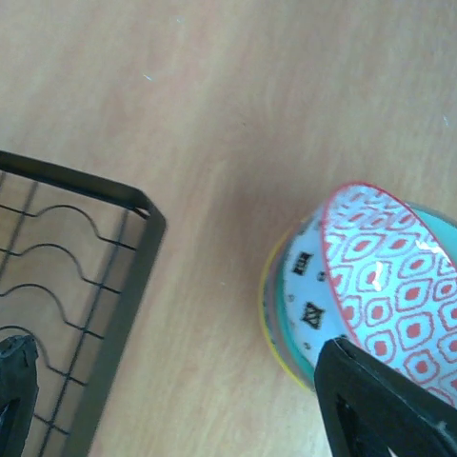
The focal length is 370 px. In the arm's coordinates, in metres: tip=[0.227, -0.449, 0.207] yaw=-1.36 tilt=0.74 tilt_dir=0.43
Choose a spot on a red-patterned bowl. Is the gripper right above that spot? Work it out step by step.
Red-patterned bowl: at (391, 287)
Spot straight below the gripper: (227, 339)
Offset right in the picture: about 0.100 m
Offset up in the picture: about 0.033 m
Picture right, in the arm's axes = (cos(yaw), sin(yaw)) = (cos(-1.36), sin(-1.36)) = (0.209, -0.978)
Picture up, in the arm's axes = (-sin(yaw), cos(yaw)) = (0.978, 0.209)
Move = offset right * picture right + offset up * picture up = 0.100 * (0.209, -0.978) + 0.033 * (0.978, 0.209) = (0.053, -0.091) m
Target = tip + move = (0.227, -0.449) + (0.053, -0.091) = (0.280, -0.540) m
Length of the move = sqrt(0.053^2 + (-0.091)^2) = 0.105 m
Lined up (within 0.02 m)? 0.105 >= 0.02, so no
